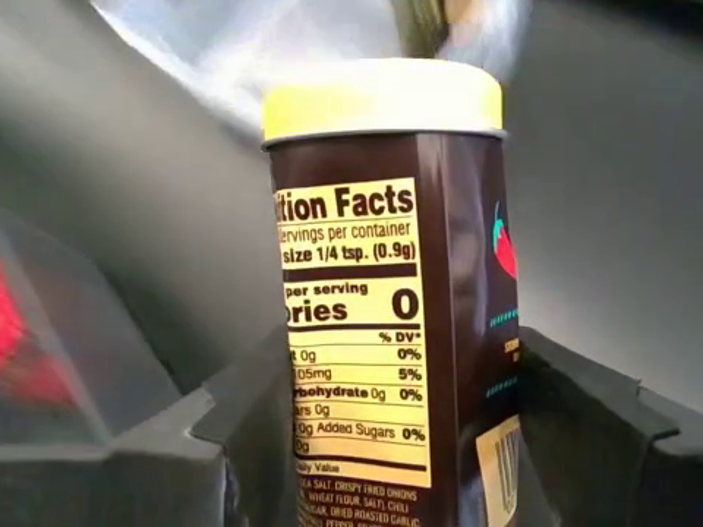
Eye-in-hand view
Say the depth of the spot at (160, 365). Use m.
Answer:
0.273
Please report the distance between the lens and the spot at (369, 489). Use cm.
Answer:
8.6
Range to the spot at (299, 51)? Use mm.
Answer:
315
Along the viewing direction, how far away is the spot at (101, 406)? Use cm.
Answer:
18.2
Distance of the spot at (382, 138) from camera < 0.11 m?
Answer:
Yes.
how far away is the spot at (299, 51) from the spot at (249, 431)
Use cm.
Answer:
29.6
